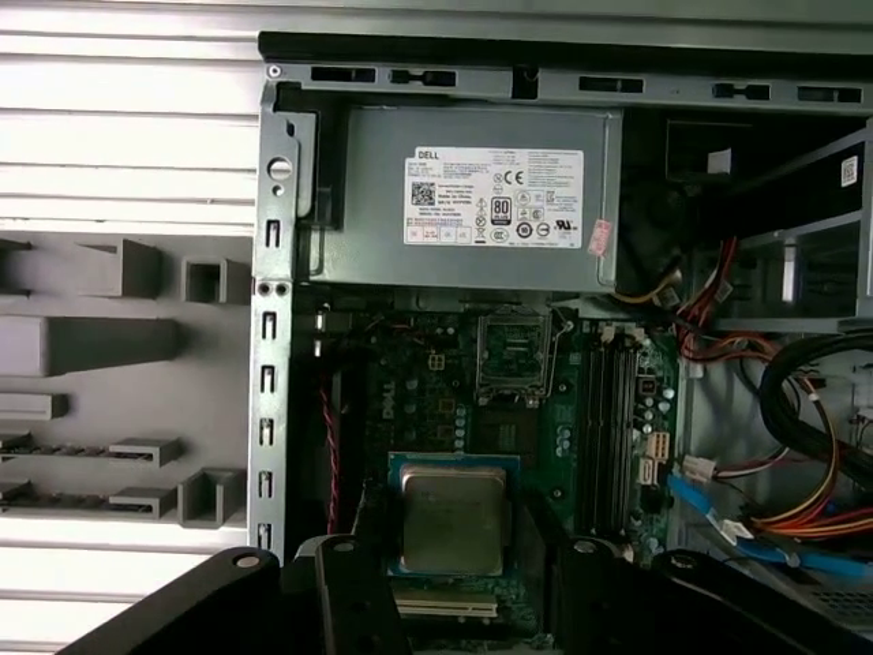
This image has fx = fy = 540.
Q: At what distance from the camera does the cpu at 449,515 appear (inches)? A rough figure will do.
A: 6 in
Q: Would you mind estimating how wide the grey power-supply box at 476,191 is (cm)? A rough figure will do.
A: 8 cm
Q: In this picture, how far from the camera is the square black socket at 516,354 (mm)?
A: 377 mm
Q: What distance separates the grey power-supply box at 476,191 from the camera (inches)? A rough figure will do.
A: 9 in
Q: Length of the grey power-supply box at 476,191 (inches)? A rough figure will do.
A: 5 in
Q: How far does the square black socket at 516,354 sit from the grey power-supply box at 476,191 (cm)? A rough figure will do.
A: 16 cm
